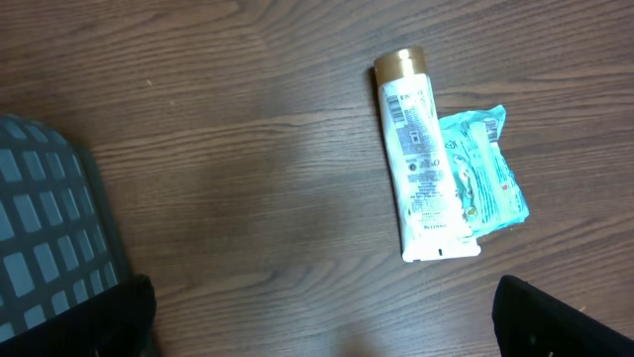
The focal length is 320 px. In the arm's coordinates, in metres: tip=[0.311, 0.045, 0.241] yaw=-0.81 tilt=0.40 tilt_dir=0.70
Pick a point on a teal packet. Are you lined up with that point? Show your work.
Teal packet: at (489, 192)
Where the gripper would land: (310, 197)
Error right in the image ≈ 0.178 m
Error up in the image ≈ 0.010 m
Image right, in the arm's axes = (cos(yaw), sin(yaw)) = (cos(-0.81), sin(-0.81)) = (0.689, -0.724)
Image up, in the arm's axes = (-sin(yaw), cos(yaw)) = (0.724, 0.689)
Move = error right × image right + error up × image up = 0.178 × (0.689, -0.724) + 0.010 × (0.724, 0.689) = (0.130, -0.122) m
New position = tip + move = (0.311, 0.045) + (0.130, -0.122) = (0.441, -0.077) m
Length of the move = √(0.130² + (-0.122)²) = 0.178 m
Lined up (within 0.02 m)? 0.178 ≥ 0.02, so no
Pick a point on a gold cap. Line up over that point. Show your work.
Gold cap: at (399, 63)
Where the gripper would land: (310, 197)
Error right in the image ≈ 0.080 m
Error up in the image ≈ 0.129 m
Image right, in the arm's axes = (cos(yaw), sin(yaw)) = (cos(-0.81), sin(-0.81)) = (0.689, -0.724)
Image up, in the arm's axes = (-sin(yaw), cos(yaw)) = (0.724, 0.689)
Move = error right × image right + error up × image up = 0.080 × (0.689, -0.724) + 0.129 × (0.724, 0.689) = (0.149, 0.031) m
New position = tip + move = (0.311, 0.045) + (0.149, 0.031) = (0.460, 0.076) m
Length of the move = √(0.149² + 0.031²) = 0.152 m
Lined up before moving (within 0.02 m)? 0.152 ≥ 0.02, so no
